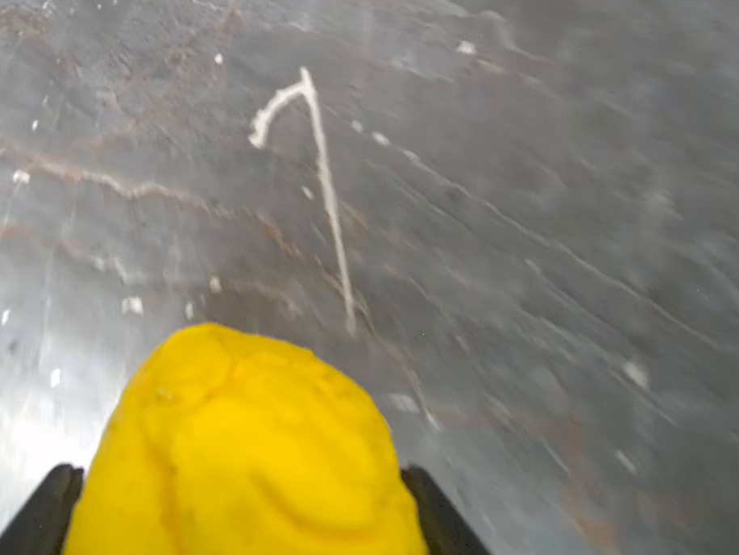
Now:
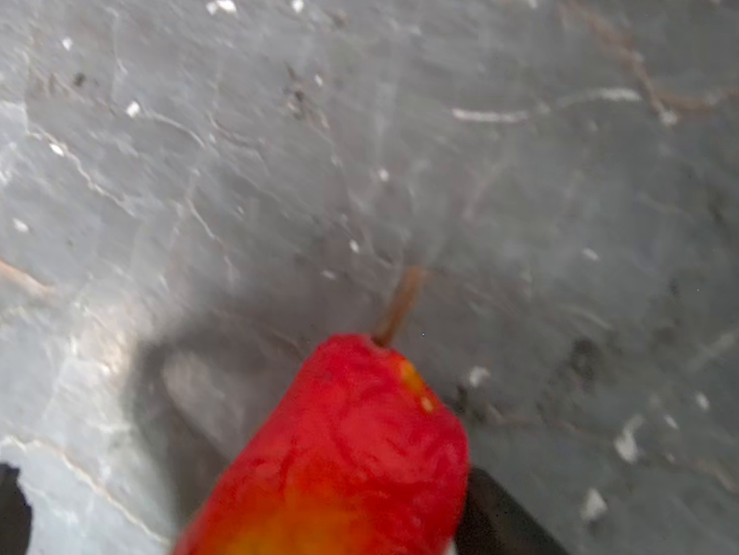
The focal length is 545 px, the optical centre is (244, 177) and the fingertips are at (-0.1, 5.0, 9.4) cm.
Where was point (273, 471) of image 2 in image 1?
out of view
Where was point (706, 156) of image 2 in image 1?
[455, 450]
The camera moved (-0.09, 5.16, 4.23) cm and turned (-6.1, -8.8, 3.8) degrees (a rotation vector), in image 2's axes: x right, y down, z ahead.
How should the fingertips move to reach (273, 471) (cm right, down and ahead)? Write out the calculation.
In image 1: out of view, so can't triangulate
Depth by eye: about 8.4 cm
Right of the camera: about 0.5 cm
Down from the camera: about 4.2 cm
Offset = (right, down, depth) - fingertips = (0.5, 4.2, 8.4) - (-0.1, 5.0, 9.4) = (0.6, -0.8, -1.0) cm
Would closing now pinch that exact spot? maybe
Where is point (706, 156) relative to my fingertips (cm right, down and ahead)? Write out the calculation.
In image 1: (455, 450)
Lens distortion: small, but non-square pixels can throw off triangulation
Depth by eye: about 9.8 cm
Right of the camera = (x - centre x) * depth / focal length = (706 - 244) * 9.8 / 545 = 8.3 cm
Down from the camera = (y - centre y) * depth / focal length = (156 - 177) * 9.8 / 545 = -0.4 cm
Offset = (right, down, depth) - fingertips = (8.3, -0.4, 9.8) - (-0.1, 5.0, 9.4) = (8.4, -5.4, 0.4) cm
Would closing now pinch that exact spot? no
